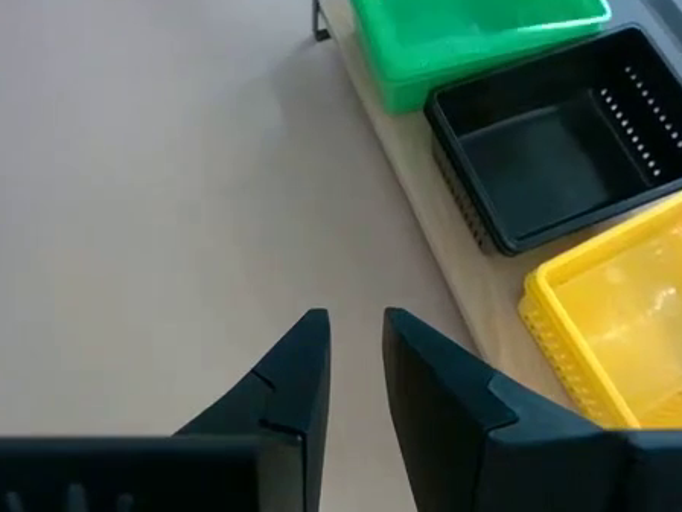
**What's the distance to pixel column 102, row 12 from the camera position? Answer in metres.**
Its depth is about 0.470 m.

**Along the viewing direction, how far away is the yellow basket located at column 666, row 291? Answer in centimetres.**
About 34.8 cm.

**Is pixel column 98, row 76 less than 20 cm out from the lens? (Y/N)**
N

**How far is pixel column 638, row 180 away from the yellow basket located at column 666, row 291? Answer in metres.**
My estimate is 0.084 m.

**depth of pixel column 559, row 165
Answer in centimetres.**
Estimated at 37.6 cm.

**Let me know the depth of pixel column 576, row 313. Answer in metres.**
Estimated at 0.337 m.

